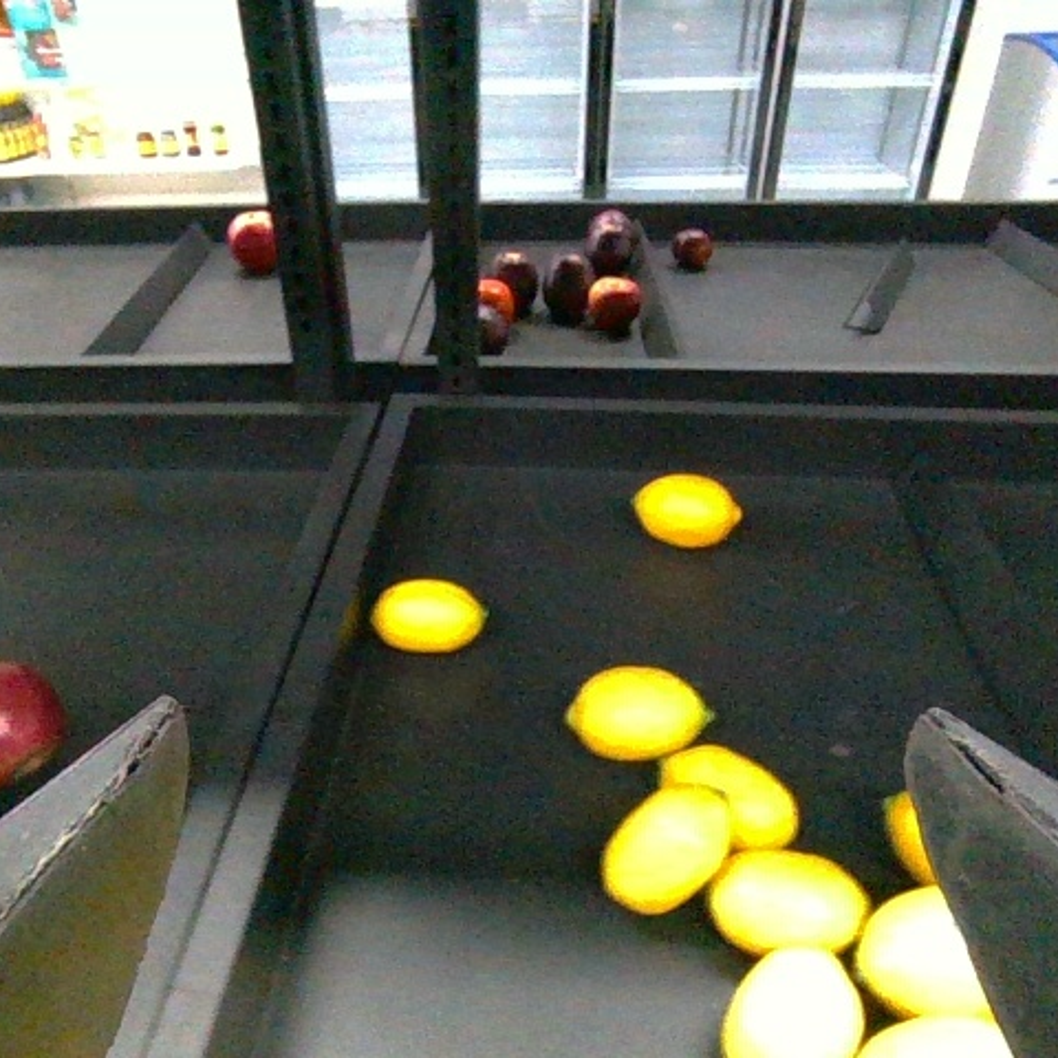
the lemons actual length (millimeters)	98
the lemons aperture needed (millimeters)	64
